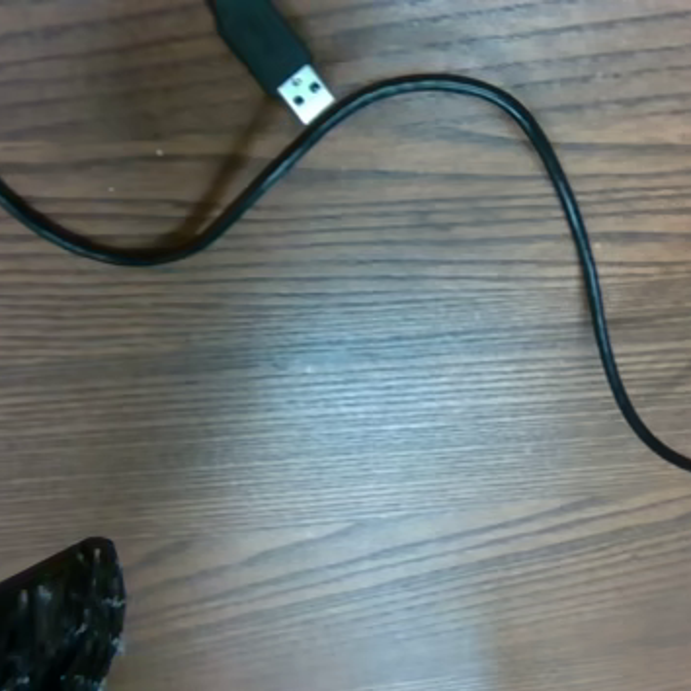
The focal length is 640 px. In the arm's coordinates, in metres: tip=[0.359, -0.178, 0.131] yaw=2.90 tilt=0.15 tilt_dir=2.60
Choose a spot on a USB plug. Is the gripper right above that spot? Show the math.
USB plug: pixel (268, 47)
Spot straight below the gripper: (378, 258)
Gap right in the image ≈ -0.029 m
Gap up in the image ≈ 0.066 m
Image right, in the arm's axes = (cos(yaw), sin(yaw)) = (cos(2.90), sin(2.90)) = (-0.971, 0.239)
Image up, in the arm's axes = (-sin(yaw), cos(yaw)) = (-0.239, -0.971)
Move = gap right × image right + gap up × image up = -0.029 × (-0.971, 0.239) + 0.066 × (-0.239, -0.971) = (0.012, -0.071) m
Target = tip + move = (0.359, -0.178) + (0.012, -0.071) = (0.371, -0.249) m
Distance to move = √(0.012² + (-0.071)²) = 0.072 m
Lined up (within 0.02 m)? 0.072 ≥ 0.02, so no
